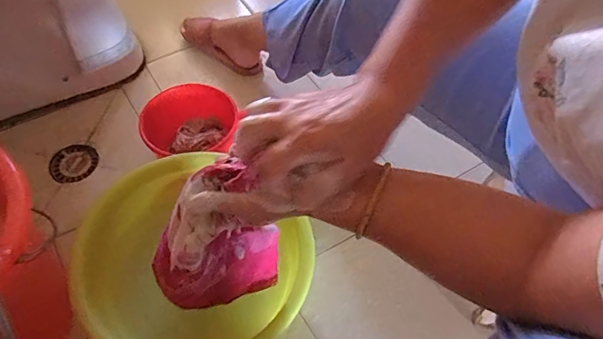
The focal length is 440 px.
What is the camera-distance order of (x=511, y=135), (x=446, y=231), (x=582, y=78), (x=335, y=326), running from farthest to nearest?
(x=335, y=326) → (x=511, y=135) → (x=446, y=231) → (x=582, y=78)

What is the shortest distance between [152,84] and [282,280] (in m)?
0.58

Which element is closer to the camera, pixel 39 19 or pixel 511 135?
pixel 511 135

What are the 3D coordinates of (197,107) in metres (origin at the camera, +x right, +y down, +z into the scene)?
(-0.203, -0.119, 0.849)

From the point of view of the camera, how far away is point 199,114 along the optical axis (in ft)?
2.79

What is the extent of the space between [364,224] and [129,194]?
475mm

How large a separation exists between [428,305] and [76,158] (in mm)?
700

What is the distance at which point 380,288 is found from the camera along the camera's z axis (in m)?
0.69

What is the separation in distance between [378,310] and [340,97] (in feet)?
1.44

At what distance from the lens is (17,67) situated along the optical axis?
84.2 centimetres

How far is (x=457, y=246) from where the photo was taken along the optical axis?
1.027 feet

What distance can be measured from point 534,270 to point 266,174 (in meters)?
0.19

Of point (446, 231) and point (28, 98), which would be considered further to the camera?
point (28, 98)

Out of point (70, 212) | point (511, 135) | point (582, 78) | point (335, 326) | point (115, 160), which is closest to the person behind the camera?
point (582, 78)

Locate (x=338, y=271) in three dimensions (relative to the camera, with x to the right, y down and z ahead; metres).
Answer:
(0.059, 0.167, 0.717)

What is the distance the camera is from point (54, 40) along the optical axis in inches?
33.51

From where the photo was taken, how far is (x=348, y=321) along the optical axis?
675 millimetres

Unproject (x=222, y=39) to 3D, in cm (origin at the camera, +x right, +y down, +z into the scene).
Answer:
(-16.1, -26.1, 89.5)

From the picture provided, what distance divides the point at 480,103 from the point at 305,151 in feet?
1.05

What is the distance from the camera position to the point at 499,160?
561mm

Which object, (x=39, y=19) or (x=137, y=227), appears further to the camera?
(x=39, y=19)

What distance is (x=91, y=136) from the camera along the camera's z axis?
2.877 feet

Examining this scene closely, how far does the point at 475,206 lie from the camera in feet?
1.07
